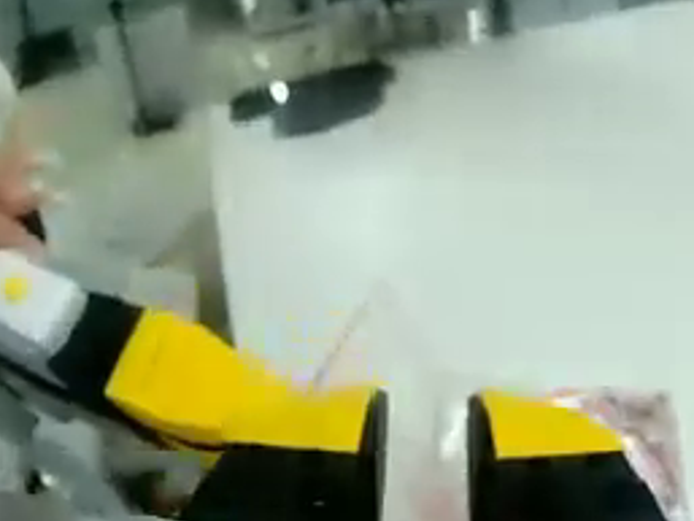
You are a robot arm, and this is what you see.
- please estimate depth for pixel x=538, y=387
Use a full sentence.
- The range from the camera to pixel x=538, y=387 is 0.178 m.
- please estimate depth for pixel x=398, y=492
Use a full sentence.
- The range from the camera to pixel x=398, y=492 is 0.155 m.
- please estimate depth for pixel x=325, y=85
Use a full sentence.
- The range from the camera to pixel x=325, y=85 is 0.555 m.
